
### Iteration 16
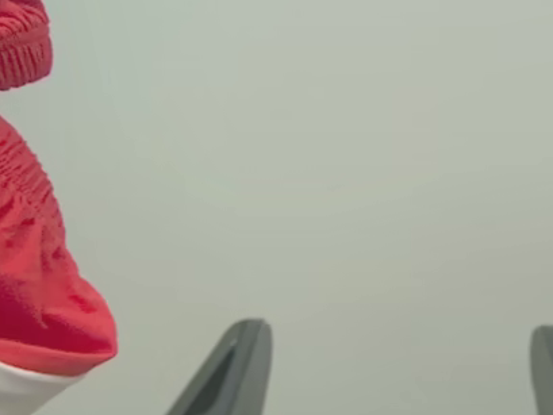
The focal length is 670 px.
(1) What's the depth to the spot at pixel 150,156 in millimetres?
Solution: 723 mm.
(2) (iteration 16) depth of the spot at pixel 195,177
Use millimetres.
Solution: 717 mm.
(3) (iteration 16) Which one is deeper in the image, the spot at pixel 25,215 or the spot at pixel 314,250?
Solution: The spot at pixel 314,250.

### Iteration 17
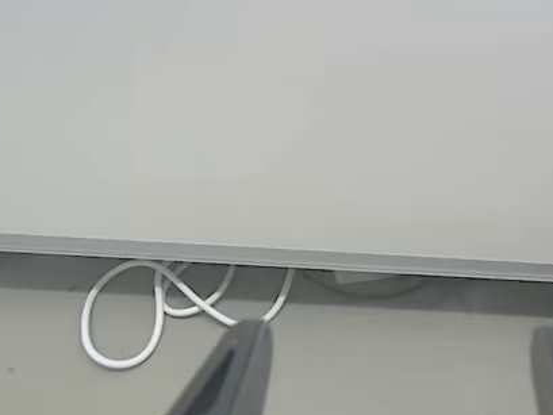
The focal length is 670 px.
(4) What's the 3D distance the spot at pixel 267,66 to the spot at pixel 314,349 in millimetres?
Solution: 255 mm.

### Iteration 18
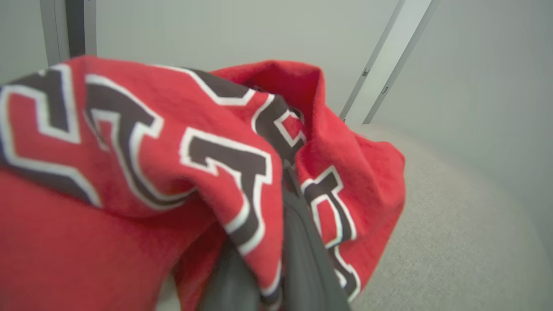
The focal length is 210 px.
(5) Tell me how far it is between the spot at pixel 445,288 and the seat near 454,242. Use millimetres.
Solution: 81 mm.
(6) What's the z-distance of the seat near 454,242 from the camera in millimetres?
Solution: 231 mm.
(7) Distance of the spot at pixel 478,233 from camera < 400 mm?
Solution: Yes.
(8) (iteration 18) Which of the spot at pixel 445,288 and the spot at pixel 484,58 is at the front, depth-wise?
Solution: The spot at pixel 445,288.
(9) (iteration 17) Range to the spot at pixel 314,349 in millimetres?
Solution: 614 mm.
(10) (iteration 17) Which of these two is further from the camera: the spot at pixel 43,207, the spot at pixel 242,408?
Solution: The spot at pixel 43,207.
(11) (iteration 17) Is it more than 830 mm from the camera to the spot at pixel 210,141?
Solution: No.
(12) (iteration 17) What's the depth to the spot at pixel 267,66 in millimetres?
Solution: 531 mm.
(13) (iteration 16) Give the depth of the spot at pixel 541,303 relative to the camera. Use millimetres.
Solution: 659 mm.
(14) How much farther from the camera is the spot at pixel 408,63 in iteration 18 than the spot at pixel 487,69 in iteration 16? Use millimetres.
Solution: 260 mm.
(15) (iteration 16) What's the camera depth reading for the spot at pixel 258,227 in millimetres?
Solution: 716 mm.
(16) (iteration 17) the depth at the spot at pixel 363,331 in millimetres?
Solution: 628 mm.
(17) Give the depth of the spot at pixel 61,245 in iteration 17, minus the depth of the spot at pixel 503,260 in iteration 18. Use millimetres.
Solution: 436 mm.
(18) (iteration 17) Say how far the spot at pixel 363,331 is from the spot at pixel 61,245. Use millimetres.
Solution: 293 mm.
